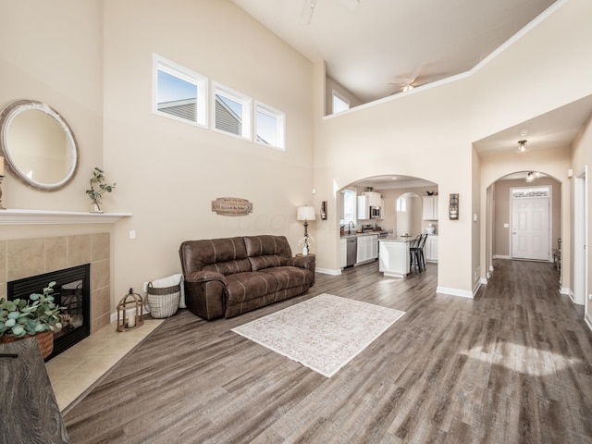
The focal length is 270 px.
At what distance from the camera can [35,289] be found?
2.44 metres

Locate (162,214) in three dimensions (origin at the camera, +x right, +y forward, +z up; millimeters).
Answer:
(-1952, 3881, 115)

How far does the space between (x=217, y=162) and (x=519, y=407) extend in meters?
4.61

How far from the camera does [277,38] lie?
5.74 metres

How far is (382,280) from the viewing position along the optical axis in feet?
18.5

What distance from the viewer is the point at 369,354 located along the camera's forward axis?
2.58 meters

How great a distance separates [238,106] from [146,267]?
332cm

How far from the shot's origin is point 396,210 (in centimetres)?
904

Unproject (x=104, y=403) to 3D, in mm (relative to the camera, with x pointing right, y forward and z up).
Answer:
(-1367, 1901, -1301)

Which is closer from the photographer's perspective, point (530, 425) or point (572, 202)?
point (530, 425)

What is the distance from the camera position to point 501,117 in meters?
3.81

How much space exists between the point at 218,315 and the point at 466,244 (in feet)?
13.6

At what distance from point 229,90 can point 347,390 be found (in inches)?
191

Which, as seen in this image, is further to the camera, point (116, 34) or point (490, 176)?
point (490, 176)

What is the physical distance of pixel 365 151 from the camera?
578 cm

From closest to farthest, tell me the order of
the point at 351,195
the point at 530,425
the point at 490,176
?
the point at 530,425 → the point at 490,176 → the point at 351,195

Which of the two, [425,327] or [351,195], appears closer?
[425,327]

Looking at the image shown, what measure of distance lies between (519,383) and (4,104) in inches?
191

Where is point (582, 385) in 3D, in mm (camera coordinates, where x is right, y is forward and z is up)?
(2256, 2094, -1286)

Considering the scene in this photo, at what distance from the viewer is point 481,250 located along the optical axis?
18.5ft

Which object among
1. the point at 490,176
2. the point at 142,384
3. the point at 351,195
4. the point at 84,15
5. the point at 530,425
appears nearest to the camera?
the point at 530,425

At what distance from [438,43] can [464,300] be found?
215 inches

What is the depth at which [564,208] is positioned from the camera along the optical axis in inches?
187
